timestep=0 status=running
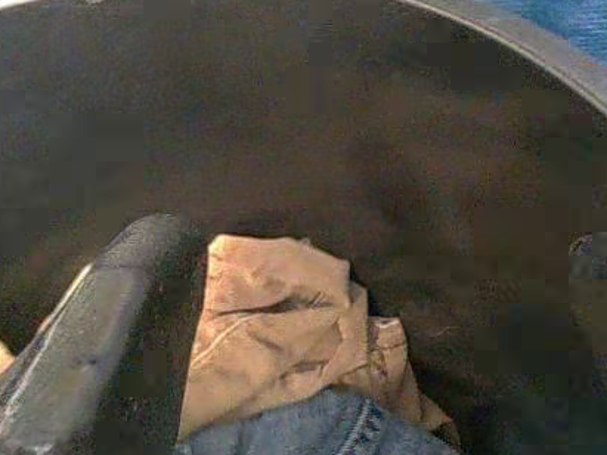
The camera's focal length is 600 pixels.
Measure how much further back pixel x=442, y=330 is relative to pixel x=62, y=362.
171 millimetres

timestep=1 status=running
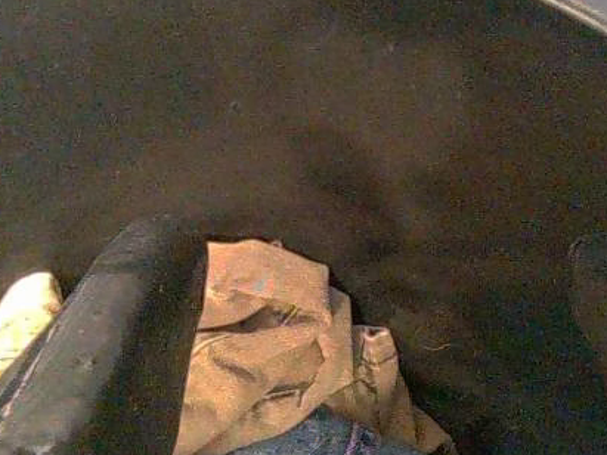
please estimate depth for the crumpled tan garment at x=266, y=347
225 millimetres

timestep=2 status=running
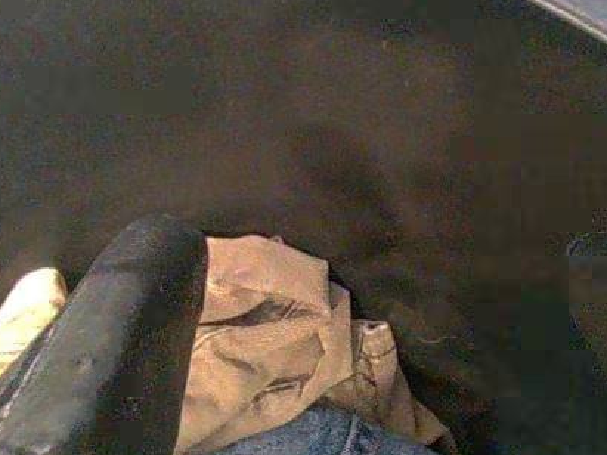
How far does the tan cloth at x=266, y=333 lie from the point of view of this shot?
230 millimetres

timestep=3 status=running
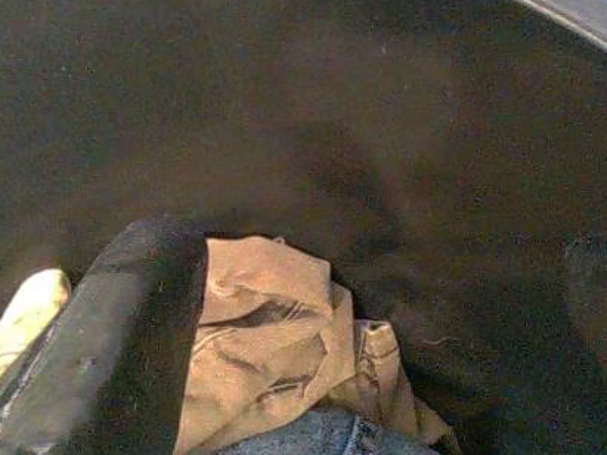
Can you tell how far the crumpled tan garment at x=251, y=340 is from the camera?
231 millimetres

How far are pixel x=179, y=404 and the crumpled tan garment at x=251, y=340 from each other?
148 millimetres

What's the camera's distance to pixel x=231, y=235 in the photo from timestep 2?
246 millimetres

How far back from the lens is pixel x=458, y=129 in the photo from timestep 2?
141 millimetres

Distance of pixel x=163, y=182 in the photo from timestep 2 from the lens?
225 millimetres

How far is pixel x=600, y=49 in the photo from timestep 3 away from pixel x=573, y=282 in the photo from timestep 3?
39 millimetres

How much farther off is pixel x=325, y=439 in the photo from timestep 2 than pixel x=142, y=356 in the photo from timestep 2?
154 millimetres

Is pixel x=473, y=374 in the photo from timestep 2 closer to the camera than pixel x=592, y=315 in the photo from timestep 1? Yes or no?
no

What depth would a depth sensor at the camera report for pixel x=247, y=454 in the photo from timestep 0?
250 millimetres

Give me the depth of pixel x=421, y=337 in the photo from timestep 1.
228 millimetres

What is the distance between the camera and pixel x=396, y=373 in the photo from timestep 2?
248 millimetres

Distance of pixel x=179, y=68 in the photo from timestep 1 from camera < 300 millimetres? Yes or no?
yes

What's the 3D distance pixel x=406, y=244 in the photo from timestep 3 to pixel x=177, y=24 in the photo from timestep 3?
102 millimetres

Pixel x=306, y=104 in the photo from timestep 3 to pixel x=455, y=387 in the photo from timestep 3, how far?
126 millimetres

